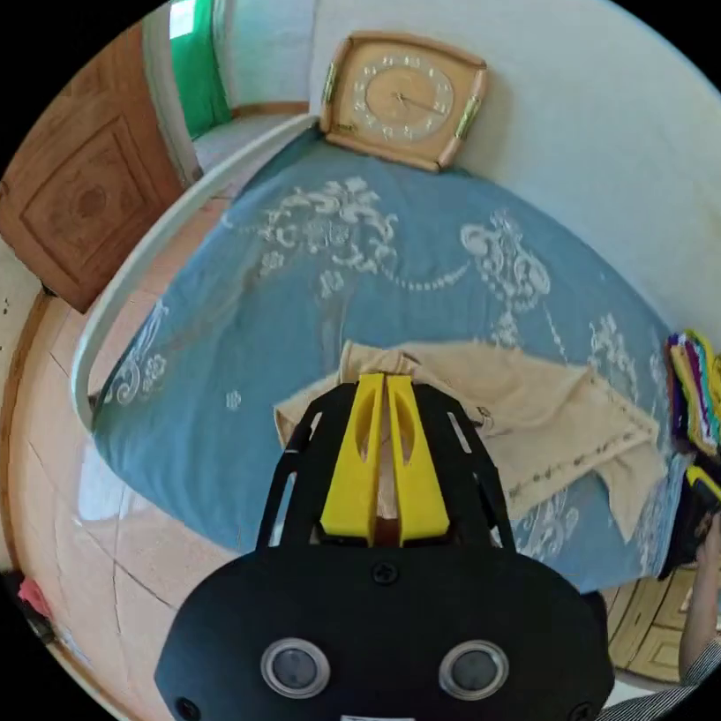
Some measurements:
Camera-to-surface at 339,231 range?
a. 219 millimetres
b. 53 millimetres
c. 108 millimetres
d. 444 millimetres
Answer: d
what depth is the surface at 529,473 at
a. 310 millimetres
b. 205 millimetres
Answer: a
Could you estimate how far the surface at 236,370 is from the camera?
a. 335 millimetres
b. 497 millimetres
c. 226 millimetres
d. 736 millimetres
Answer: a
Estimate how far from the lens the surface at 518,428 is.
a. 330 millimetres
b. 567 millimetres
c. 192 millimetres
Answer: a
